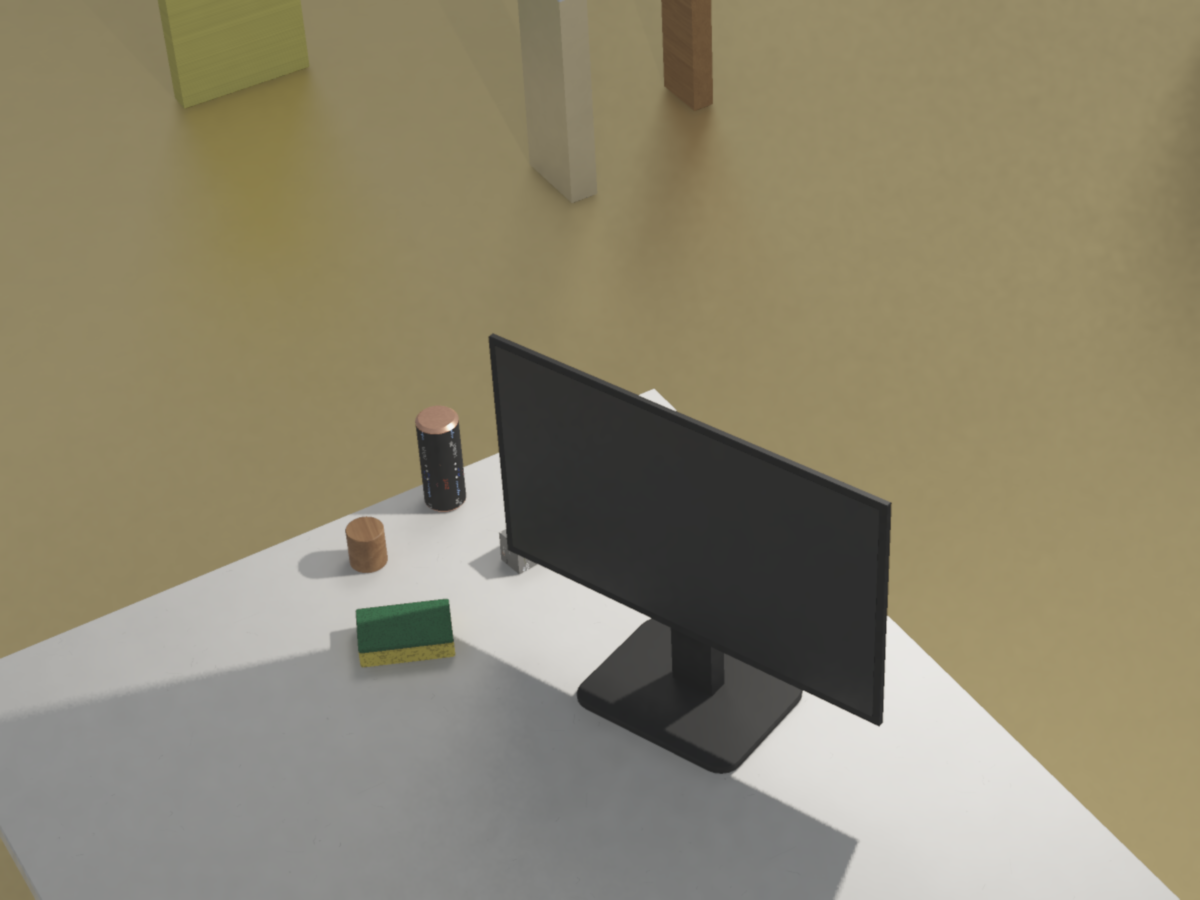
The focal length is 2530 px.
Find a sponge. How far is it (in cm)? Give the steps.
Location: (404, 632)
Edges: (357, 638), (451, 627)
Size in the image = √((451 − 357)² + (638 − 627)²) = 95 px
Physical size ≈ 10.9 cm
Depth = focal length × physical size / size in the image = 2530 × 10.9 / 95 = 290.3 cm
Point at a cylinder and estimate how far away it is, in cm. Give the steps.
Location: (366, 544)
Edges: (362, 517), (370, 572)
Size in the image = √((370 − 362)² + (572 − 517)²) = 56 px
Physical size ≈ 6.7 cm
Depth = focal length × physical size / size in the image = 2530 × 6.7 / 56 = 302.7 cm
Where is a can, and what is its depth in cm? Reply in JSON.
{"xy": [441, 458], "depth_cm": 308.8}
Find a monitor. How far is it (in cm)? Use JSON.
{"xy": [694, 558], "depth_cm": 273.1}
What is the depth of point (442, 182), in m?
5.20
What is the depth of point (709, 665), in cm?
283.8
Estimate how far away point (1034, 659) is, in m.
4.06
